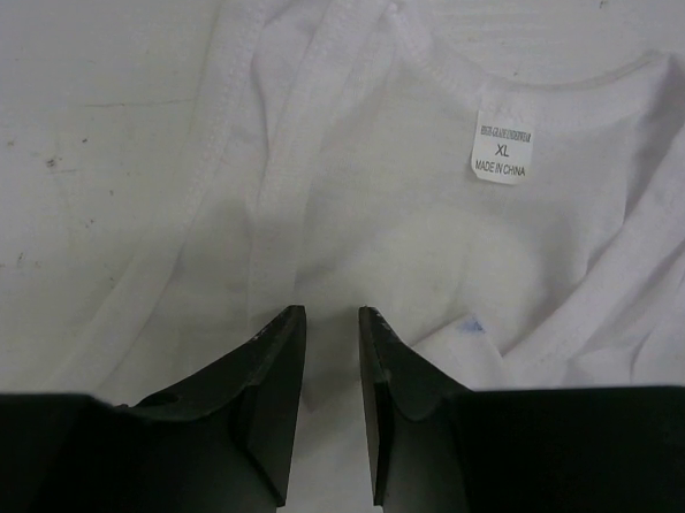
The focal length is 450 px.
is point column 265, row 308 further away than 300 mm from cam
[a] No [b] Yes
a
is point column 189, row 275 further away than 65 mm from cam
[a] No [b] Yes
b
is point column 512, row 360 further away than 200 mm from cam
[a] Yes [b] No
b
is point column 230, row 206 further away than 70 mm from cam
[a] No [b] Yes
b
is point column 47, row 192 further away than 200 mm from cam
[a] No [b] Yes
a
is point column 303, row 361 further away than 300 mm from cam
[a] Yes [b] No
b
